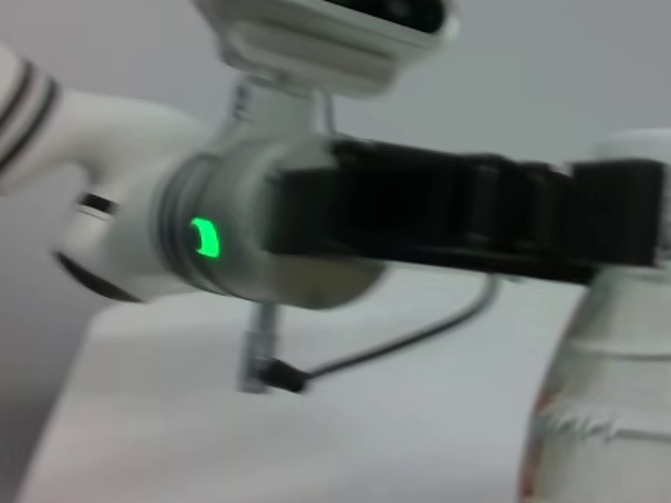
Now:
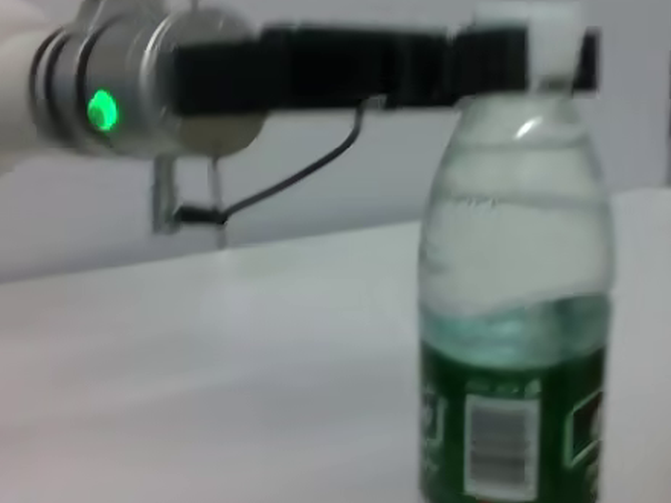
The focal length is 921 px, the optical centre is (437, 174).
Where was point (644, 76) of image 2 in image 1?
out of view
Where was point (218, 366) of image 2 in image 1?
[343, 400]
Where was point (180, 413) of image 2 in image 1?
[308, 448]
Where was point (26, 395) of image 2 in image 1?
[162, 421]
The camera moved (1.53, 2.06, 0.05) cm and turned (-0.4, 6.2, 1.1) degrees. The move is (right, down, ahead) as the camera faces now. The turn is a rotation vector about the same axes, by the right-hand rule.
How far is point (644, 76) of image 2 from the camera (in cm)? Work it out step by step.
Same point in image 1: out of view, so can't triangulate
Depth ~ 82.3 cm
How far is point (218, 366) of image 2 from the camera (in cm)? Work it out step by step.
Same point in image 1: (343, 400)
Lens distortion: small
With the camera's turn undone = (343, 400) rotated by (0.4, -6.2, -1.1) degrees = (245, 400)
Shift in y = 400 - 366 = 34 px
Pixels from centre = 400 - 174 = 226 px
Depth = (focal length * move down - pixels from centre * move ahead) / shift = (921 * 2.06 - 226 * 0.05) / 34 = (1897.26 - 11.3) / 34 = 1885.96 / 34 = 55.5 cm
